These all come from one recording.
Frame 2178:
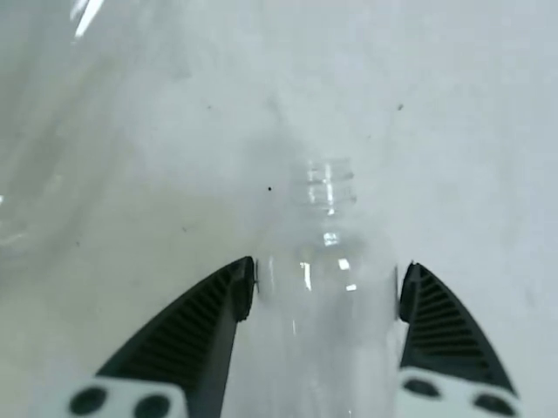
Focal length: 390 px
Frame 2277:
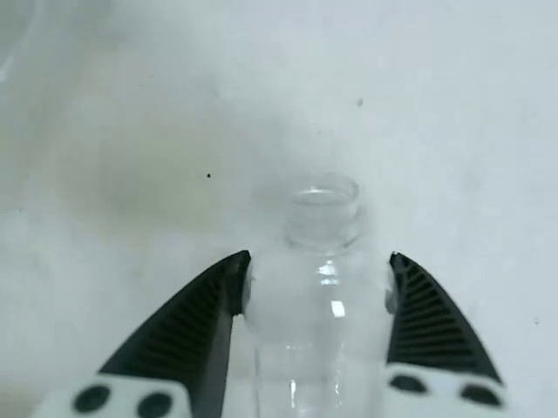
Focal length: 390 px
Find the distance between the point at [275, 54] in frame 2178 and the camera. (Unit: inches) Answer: 5.0
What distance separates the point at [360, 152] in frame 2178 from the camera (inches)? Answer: 5.4
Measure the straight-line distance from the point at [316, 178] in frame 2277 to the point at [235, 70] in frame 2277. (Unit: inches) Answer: 1.6
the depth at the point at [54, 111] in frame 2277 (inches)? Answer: 4.8
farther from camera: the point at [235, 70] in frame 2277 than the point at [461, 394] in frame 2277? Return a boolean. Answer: True
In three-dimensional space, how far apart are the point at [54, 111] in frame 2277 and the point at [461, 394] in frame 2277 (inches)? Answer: 5.2
